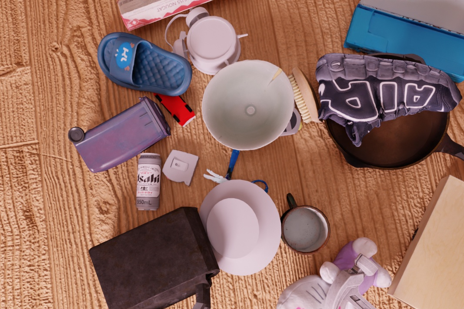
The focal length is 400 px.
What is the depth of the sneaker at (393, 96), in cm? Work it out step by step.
Edges: (318, 88), (461, 99)
Real span across the view ≈ 25.0 cm
Span in pixels = √((461 - 318)² + (99 - 88)²) = 143 px
Distance from the camera = focal length · real span / span in pixels = 400 · 25.0 / 143 = 69.9 cm
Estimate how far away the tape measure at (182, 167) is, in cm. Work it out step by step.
Edges: (184, 152), (174, 181)
Real span across the view ≈ 6.1 cm
Span in pixels = √((184 - 174)² + (181 - 152)²) = 31 px
Distance from the camera = focal length · real span / span in pixels = 400 · 6.1 / 31 = 78.7 cm
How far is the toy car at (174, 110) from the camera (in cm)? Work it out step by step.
Edges: (154, 93), (184, 126)
Real span across the view ≈ 8.8 cm
Span in pixels = √((184 - 154)² + (126 - 93)²) = 45 px
Distance from the camera = focal length · real span / span in pixels = 400 · 8.8 / 45 = 78.2 cm
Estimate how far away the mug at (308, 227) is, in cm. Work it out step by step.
Edges: (291, 194), (292, 250)
Real span across the view ≈ 10.2 cm
Span in pixels = √((292 - 291)² + (250 - 194)²) = 56 px
Distance from the camera = focal length · real span / span in pixels = 400 · 10.2 / 56 = 72.9 cm
